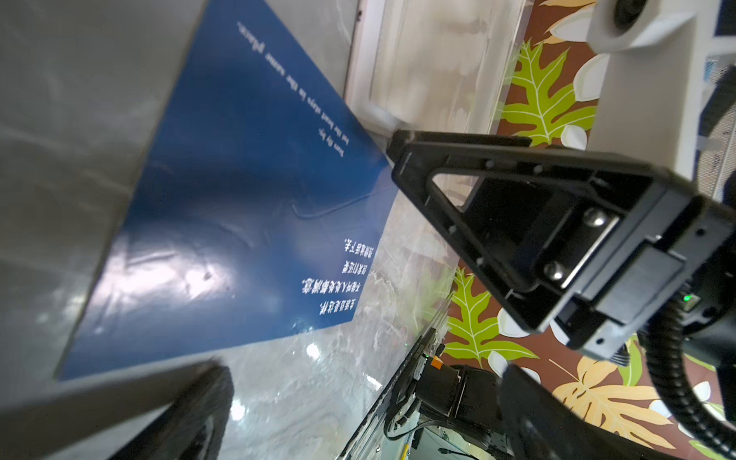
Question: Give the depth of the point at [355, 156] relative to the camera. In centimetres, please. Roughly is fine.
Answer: 13cm.

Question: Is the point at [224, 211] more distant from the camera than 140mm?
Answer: No.

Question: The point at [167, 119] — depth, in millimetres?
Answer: 61mm.

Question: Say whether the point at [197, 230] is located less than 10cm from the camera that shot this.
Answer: Yes.

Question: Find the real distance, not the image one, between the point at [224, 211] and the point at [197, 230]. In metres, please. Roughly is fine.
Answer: 0.01m.

